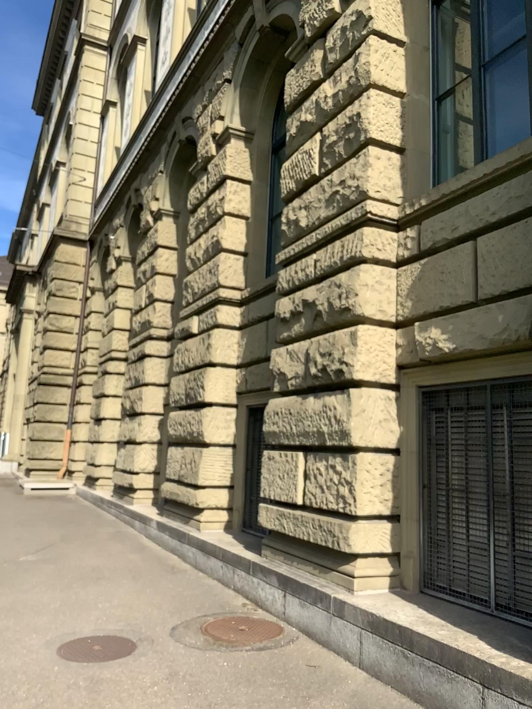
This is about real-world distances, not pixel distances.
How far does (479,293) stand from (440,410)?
982 mm

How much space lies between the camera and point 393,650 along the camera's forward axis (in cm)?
362

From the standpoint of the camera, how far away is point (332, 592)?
4305mm

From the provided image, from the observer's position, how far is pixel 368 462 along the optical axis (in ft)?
14.9

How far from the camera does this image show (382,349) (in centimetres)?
475

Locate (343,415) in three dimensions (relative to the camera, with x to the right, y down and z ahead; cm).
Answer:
(63, 55, 475)

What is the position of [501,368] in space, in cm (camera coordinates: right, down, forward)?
(158, 14, 398)

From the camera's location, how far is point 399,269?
4887 mm

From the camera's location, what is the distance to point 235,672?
3732mm

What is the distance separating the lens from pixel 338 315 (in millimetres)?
4949

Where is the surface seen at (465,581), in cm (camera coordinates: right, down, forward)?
(141, 166, 420)

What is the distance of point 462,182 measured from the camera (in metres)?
4.29

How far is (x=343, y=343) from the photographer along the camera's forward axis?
4.88 m

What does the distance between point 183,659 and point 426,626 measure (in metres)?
1.57

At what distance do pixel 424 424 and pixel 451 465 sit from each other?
395 mm

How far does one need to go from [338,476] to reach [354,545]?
1.76 feet
